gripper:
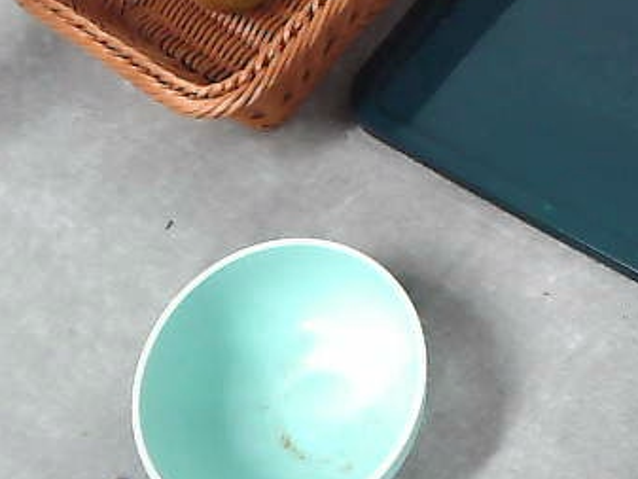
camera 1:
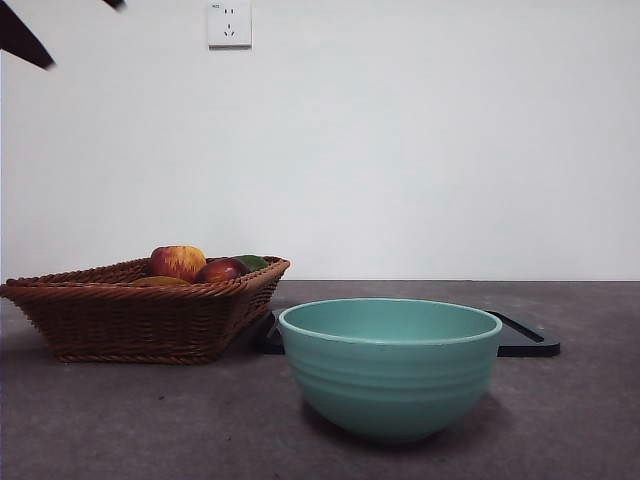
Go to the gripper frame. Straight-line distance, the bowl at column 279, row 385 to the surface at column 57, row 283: 0.142 metres.
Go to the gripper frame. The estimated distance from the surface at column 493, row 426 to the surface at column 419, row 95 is 0.177 metres.
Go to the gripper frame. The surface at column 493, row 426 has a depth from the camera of 0.349 metres.
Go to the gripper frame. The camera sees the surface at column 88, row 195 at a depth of 0.480 metres.
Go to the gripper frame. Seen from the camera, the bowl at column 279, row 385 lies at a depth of 0.389 metres.
